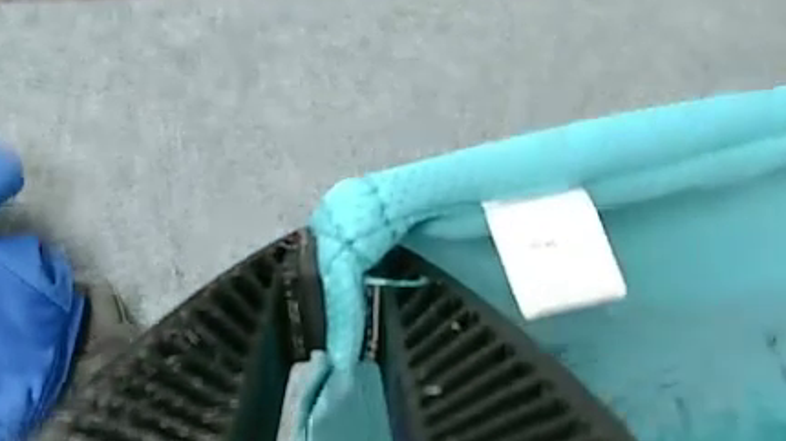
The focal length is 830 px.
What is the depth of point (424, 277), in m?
0.115
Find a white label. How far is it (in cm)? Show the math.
Location: (552, 253)
Endpoints: (540, 199), (572, 307)
Size in the image = √((572 - 540)² + (307 - 199)²) = 113 px
True size ≈ 1.7 cm
Depth = focal length × true size / size in the image = 830 × 1.7 / 113 = 12.5 cm
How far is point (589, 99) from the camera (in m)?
0.570
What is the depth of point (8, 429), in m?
0.384
